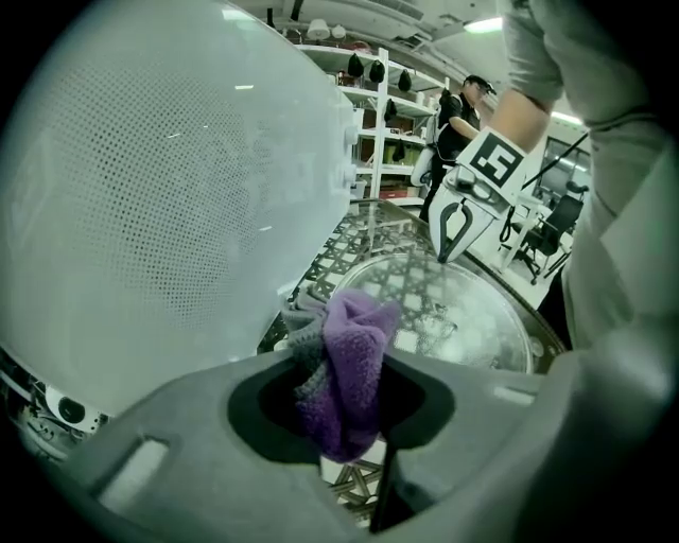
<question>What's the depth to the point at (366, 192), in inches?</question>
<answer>76.3 inches</answer>
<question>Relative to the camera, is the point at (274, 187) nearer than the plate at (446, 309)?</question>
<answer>Yep</answer>
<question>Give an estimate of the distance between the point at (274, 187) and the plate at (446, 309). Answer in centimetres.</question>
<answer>24.6 centimetres</answer>
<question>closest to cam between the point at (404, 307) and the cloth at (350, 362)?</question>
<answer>The cloth at (350, 362)</answer>
